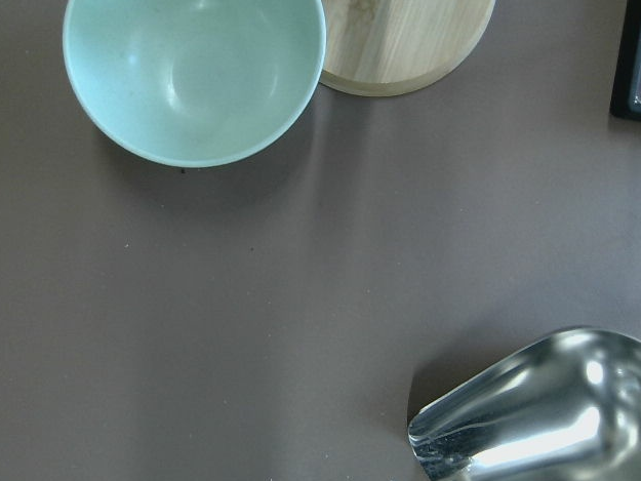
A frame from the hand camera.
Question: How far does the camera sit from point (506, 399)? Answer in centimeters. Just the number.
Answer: 28.7

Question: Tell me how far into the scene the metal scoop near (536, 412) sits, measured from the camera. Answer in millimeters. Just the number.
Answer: 286

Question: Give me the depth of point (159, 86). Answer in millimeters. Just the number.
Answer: 291

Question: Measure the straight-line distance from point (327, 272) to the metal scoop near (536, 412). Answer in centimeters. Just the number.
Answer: 15.2

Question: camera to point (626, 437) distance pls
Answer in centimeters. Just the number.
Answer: 28.4

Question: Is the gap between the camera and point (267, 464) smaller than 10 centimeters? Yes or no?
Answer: No.

